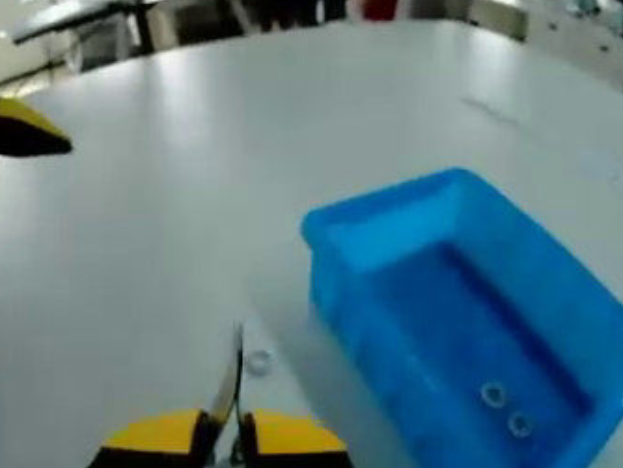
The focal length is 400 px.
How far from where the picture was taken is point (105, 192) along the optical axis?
29.8cm

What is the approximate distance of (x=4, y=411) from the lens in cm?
14.5

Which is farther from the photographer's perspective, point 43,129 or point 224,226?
point 224,226

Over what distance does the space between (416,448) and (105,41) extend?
2.35 metres

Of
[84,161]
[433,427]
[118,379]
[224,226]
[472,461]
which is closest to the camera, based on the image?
[472,461]

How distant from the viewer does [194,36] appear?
8.070ft

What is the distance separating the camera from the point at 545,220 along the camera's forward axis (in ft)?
0.97

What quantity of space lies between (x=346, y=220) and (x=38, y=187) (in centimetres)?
29.1

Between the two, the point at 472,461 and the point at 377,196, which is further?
the point at 377,196

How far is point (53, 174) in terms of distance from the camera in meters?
0.32

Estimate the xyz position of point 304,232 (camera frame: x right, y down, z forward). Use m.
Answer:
(-0.003, -0.001, 0.191)

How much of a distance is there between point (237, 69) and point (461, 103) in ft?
1.08

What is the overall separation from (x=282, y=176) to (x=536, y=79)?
0.60 meters

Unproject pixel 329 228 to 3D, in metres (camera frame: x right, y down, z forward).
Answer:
(0.009, -0.003, 0.201)

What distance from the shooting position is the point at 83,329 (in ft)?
0.64

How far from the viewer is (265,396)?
179mm

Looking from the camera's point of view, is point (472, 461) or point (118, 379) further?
point (118, 379)

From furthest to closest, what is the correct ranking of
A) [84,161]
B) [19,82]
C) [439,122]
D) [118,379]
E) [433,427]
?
[19,82] → [439,122] → [84,161] → [118,379] → [433,427]

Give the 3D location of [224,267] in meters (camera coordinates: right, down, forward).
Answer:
(-0.054, 0.021, 0.242)

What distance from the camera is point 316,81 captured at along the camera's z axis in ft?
1.69

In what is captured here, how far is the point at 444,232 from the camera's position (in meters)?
0.26

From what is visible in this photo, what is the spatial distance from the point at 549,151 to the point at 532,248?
0.26m

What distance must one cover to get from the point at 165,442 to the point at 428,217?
20.4cm
